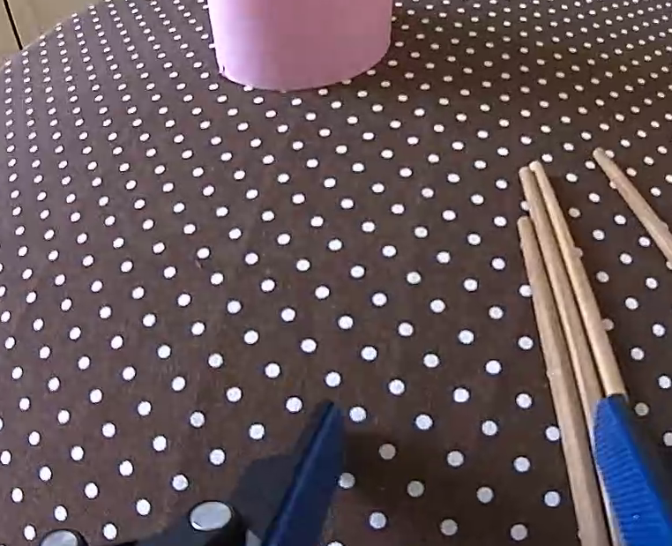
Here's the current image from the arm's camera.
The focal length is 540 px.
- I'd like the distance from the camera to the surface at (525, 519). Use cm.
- ~11.2cm.
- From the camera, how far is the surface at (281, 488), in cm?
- ~8.9cm.
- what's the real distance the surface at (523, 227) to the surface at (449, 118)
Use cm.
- ~5.9cm.
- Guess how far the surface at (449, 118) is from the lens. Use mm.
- ~198mm.
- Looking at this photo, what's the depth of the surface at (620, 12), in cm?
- ~25.5cm.
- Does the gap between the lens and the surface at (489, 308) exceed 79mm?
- Yes.
